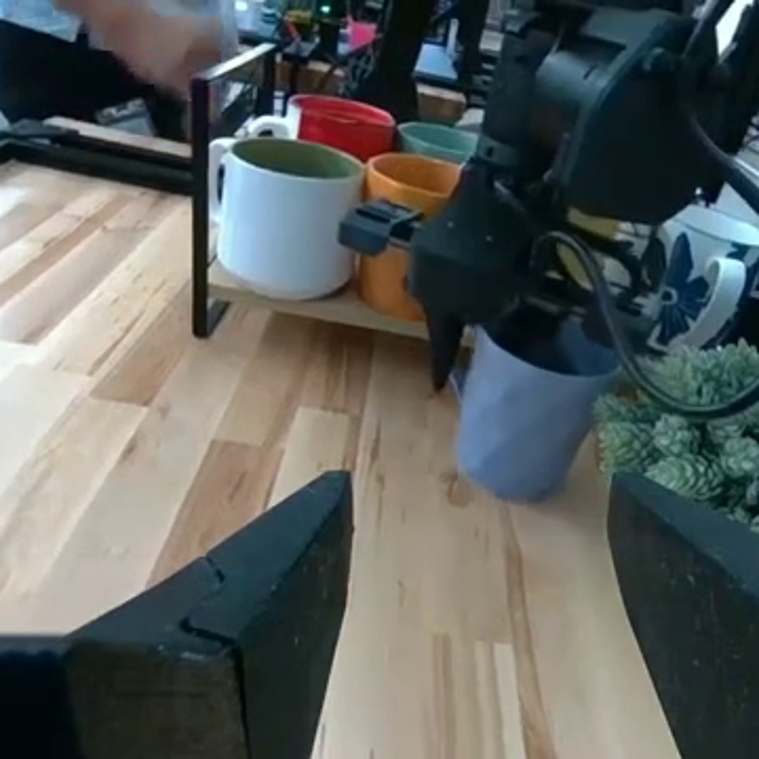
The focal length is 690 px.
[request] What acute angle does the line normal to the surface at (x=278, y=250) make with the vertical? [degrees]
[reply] 89
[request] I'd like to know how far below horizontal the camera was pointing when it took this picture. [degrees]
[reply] 32
